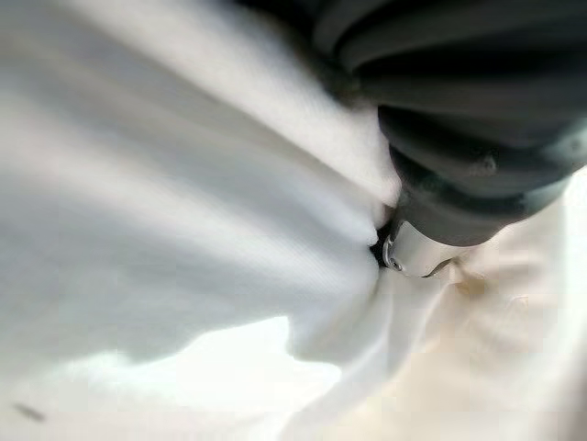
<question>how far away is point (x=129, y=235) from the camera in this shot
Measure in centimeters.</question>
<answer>8 cm, roughly.</answer>
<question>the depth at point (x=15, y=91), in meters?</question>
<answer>Point (x=15, y=91) sits about 0.06 m away.</answer>
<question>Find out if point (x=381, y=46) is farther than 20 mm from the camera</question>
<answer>yes</answer>
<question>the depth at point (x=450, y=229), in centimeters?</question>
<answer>Around 8 cm.</answer>
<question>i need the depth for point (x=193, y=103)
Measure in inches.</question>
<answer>3 in, roughly.</answer>
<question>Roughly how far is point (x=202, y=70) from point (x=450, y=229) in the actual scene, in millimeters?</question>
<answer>Close to 76 mm.</answer>
